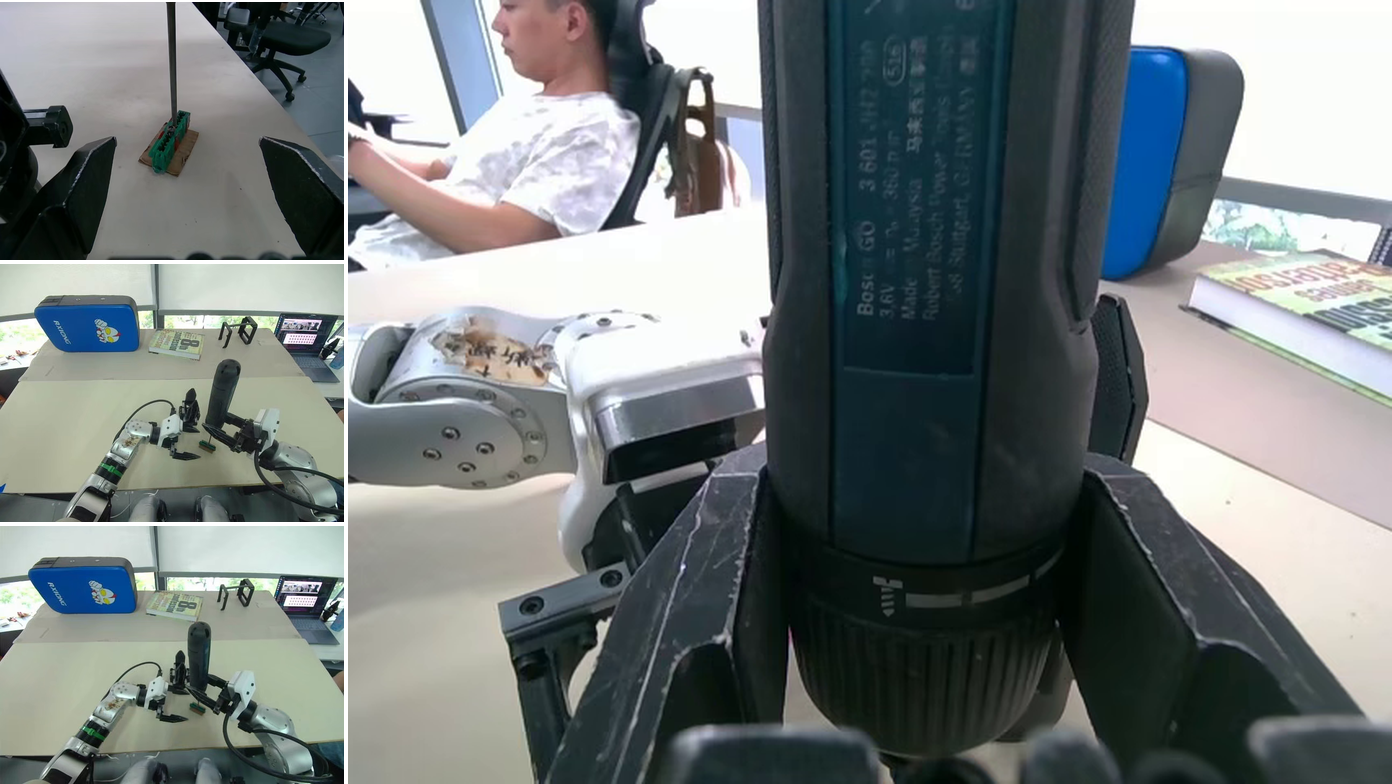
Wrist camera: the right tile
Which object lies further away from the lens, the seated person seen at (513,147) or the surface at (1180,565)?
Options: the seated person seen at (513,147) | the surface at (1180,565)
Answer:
the seated person seen at (513,147)
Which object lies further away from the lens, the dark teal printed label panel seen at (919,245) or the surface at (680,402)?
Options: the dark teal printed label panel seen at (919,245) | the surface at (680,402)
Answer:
the surface at (680,402)
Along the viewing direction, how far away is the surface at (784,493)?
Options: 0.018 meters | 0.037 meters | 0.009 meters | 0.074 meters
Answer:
0.074 meters
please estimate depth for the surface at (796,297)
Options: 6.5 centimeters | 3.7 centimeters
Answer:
6.5 centimeters
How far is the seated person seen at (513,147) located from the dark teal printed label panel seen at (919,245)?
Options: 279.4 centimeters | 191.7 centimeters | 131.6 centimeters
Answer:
131.6 centimeters
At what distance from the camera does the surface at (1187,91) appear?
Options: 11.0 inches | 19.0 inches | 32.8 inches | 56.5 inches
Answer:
19.0 inches
